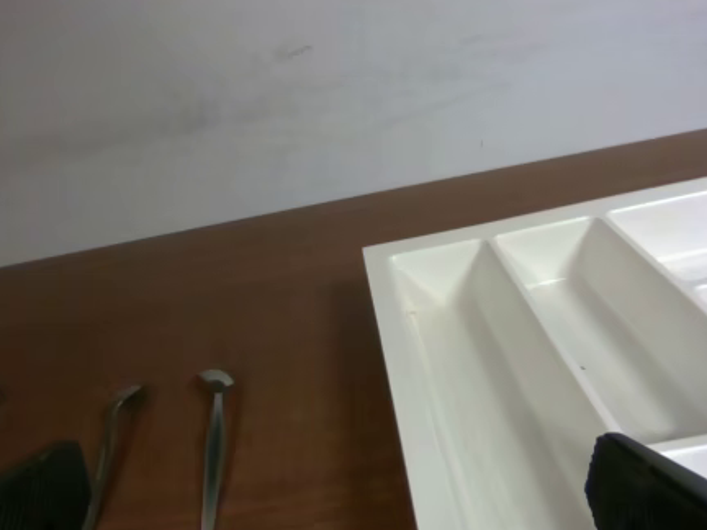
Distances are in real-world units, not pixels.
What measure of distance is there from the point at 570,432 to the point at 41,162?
1.937 ft

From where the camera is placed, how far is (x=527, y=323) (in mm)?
331

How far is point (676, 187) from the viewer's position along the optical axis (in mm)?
400

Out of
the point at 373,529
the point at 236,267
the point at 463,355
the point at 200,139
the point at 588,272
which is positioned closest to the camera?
the point at 373,529

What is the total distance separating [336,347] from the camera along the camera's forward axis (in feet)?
1.30

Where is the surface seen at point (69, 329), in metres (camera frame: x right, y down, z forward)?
(-0.266, 0.061, 0.490)

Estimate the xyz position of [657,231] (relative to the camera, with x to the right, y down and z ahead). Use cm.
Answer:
(22.8, -2.5, 40.2)

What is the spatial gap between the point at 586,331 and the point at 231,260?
34.1 centimetres

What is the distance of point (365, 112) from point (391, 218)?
0.12 metres

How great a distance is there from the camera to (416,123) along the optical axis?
0.59 m

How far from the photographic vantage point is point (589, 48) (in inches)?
22.11

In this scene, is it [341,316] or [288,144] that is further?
[288,144]

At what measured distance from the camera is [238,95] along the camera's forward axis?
564 millimetres

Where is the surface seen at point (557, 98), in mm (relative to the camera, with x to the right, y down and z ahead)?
(222, -181, 586)

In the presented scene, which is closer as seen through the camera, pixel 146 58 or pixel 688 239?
pixel 688 239

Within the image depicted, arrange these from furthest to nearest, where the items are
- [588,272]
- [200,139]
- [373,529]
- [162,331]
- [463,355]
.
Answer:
[200,139] > [162,331] > [588,272] > [463,355] > [373,529]

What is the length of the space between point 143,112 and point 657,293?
51.0cm

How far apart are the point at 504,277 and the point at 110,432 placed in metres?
0.29

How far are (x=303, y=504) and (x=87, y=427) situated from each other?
0.18 metres

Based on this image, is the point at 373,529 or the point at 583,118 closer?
the point at 373,529

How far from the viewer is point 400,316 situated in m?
0.34

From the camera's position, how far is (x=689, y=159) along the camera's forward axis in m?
0.55

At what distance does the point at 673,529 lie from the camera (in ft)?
0.24
